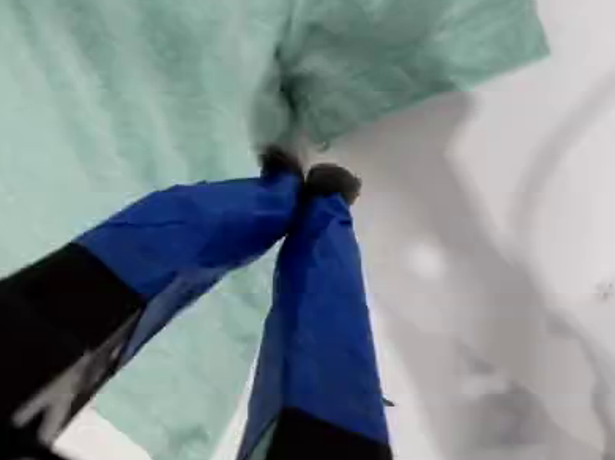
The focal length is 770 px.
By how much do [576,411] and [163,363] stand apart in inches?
6.84

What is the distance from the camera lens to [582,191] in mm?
255

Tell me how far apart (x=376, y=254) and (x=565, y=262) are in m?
0.068

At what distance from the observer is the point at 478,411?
298mm

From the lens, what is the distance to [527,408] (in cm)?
29.0

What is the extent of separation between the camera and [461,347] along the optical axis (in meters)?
0.292

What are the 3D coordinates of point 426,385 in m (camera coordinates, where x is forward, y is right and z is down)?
(0.304, 0.047, 0.061)

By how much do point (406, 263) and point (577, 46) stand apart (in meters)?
0.096

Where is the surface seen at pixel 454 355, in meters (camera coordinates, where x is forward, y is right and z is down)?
(0.294, 0.056, 0.048)

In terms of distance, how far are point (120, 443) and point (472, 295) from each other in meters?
0.197

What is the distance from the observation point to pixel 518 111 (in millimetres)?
253

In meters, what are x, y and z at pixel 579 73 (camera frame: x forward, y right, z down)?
(0.243, 0.084, -0.049)

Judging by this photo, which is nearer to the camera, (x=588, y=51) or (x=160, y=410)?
(x=588, y=51)

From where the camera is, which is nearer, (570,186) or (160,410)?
(570,186)

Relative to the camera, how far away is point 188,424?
353mm

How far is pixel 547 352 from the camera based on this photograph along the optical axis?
0.915ft

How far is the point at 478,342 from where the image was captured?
11.34 inches

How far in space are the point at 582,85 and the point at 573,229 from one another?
4.8 cm

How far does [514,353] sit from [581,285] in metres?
0.036

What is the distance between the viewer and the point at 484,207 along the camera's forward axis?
0.268 m
